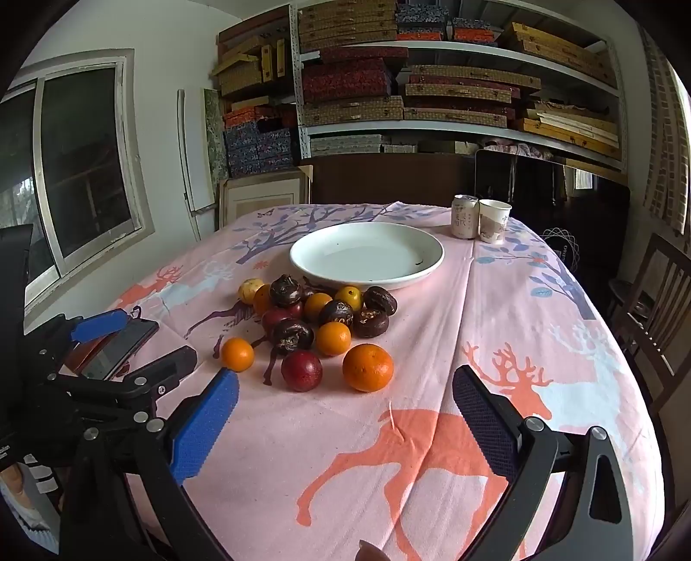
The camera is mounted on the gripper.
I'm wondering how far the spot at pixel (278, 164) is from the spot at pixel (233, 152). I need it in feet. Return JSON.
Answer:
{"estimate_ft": 1.2}
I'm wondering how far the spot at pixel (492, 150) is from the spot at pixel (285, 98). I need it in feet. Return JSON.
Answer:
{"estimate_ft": 4.8}
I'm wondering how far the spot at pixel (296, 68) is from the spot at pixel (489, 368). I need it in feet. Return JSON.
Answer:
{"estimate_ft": 5.2}
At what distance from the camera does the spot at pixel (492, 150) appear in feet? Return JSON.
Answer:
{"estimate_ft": 3.1}
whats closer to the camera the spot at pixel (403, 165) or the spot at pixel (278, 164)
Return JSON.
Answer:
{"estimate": "spot at pixel (403, 165)"}
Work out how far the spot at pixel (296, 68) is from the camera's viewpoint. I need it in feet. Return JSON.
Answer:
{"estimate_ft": 3.4}
